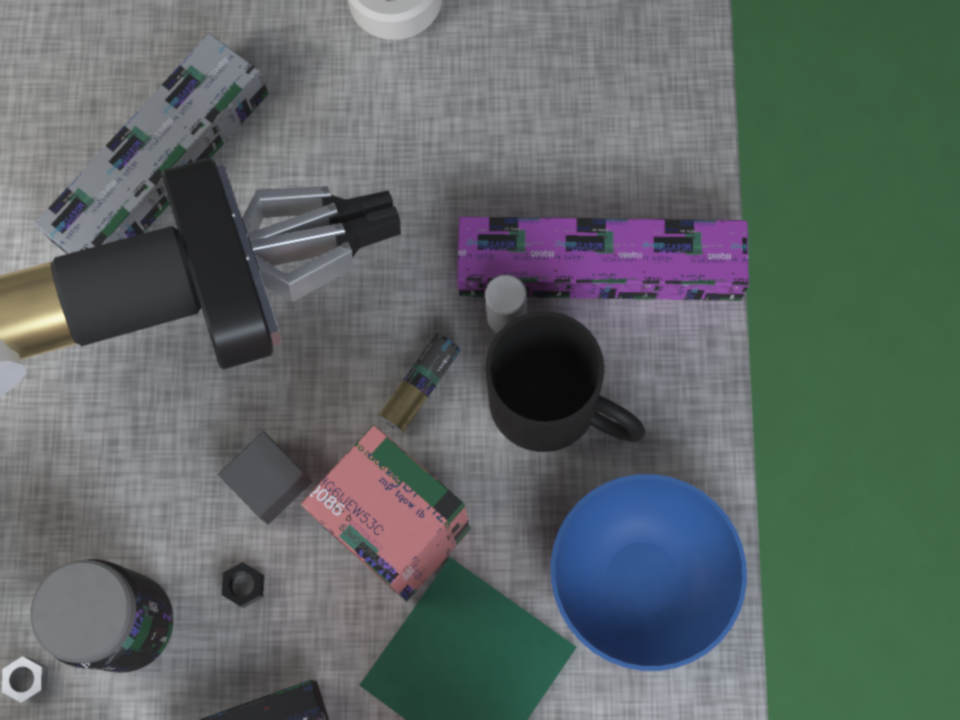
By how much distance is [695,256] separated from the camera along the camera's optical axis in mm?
964

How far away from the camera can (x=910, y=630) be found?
1826 mm

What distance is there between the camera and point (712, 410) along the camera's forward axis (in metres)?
0.98

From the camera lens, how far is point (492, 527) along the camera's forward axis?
960mm

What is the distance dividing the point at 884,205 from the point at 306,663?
1299 mm

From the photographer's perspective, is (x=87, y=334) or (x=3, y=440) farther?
(x=3, y=440)

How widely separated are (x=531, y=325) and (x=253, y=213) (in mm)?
192

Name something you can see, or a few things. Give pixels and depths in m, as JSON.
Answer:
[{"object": "box", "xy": [389, 512], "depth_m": 0.846}, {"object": "nut", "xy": [12, 676], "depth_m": 0.937}]

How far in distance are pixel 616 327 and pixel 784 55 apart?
1167 millimetres

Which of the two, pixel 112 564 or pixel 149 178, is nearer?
pixel 112 564

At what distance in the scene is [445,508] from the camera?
846 millimetres

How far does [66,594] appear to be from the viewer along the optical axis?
85.3 centimetres

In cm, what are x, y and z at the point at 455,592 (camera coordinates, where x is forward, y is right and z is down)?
(94.7, -1.6, 15.5)

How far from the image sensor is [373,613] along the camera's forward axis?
0.95 m

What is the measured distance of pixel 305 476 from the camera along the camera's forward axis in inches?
37.15

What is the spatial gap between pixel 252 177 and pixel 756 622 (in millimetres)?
471

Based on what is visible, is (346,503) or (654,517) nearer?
(346,503)

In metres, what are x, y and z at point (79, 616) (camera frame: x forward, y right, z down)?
(0.849, -0.239, 0.153)
